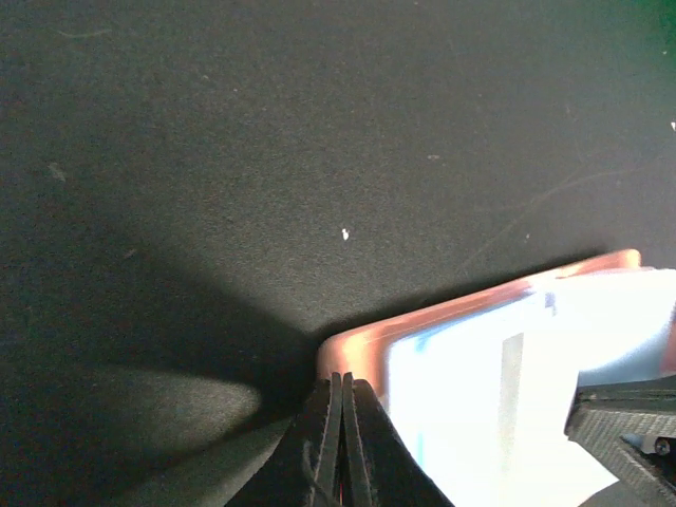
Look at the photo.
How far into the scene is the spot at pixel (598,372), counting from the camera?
150 millimetres

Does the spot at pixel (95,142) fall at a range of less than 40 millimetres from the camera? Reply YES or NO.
NO

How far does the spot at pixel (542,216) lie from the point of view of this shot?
149 millimetres

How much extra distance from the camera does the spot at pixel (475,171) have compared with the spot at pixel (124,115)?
54 millimetres

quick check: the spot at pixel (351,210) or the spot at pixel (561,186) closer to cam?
The spot at pixel (351,210)

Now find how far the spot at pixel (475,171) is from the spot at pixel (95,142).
101 millimetres

